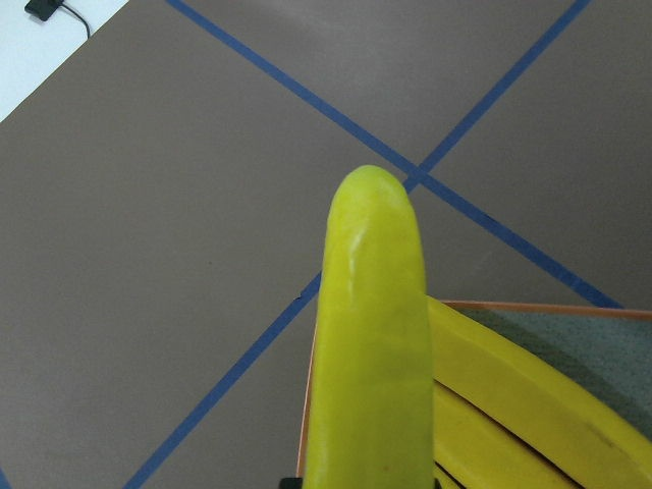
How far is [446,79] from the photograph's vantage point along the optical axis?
1.144ft

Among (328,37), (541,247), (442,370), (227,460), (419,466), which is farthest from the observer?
(328,37)

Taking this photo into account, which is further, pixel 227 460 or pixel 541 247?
pixel 227 460

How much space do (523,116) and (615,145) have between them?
0.060 metres

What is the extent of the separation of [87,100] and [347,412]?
0.449m

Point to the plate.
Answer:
(530,306)

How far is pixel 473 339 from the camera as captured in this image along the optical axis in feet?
0.753

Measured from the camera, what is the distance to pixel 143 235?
0.393 m

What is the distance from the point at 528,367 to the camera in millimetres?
226

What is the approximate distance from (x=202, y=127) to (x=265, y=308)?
0.560 ft

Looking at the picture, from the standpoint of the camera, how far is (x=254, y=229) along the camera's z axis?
14.29 inches

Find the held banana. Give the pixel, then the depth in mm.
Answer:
(372, 337), 128 mm

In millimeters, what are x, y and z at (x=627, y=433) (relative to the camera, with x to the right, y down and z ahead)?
(134, 83, 209)

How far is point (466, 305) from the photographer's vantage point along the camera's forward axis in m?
0.293

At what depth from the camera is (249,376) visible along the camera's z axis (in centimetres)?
33.3

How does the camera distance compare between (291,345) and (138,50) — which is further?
(138,50)

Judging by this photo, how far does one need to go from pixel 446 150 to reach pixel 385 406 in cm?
25.0

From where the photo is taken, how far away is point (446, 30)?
0.360m

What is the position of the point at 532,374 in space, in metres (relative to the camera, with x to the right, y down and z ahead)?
(0.098, 0.061, 0.224)
